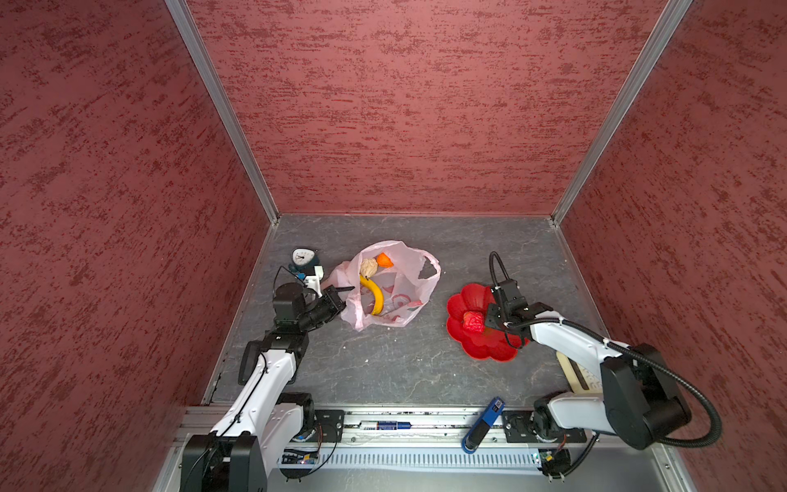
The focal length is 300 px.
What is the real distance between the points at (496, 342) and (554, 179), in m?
0.67
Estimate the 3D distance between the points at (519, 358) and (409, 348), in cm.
32.8
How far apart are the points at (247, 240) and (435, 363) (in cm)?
78.0
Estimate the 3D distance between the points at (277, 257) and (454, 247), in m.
0.67
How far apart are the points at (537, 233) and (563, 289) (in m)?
0.26
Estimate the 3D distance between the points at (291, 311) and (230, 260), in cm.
48.5
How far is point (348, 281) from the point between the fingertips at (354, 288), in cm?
2.8
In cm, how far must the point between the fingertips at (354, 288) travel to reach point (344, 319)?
9.5
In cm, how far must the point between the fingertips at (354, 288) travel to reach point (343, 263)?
12.7
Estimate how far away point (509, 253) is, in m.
1.13
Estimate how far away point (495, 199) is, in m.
1.21
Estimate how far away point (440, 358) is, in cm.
87.2
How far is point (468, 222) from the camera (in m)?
1.22
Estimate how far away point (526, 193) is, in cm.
118.2
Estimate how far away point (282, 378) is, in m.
0.55
